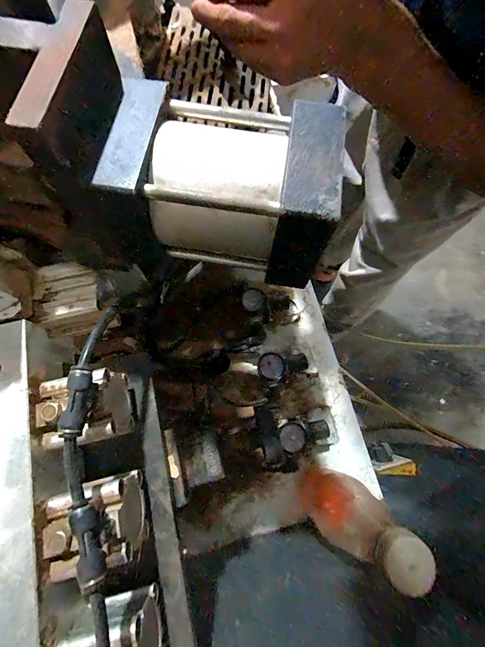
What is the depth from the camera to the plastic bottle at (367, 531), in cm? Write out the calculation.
Edges: (303, 471), (430, 592)
True size across the line of sight ~ 19.6 cm
Size in pixels = sqrt((430 - 303)**2 + (592 - 471)**2) = 175 px
Focal length ~ 300 px
Distance = focal length * true size / size in pixels = 300 * 19.6 / 175 = 33.6 cm
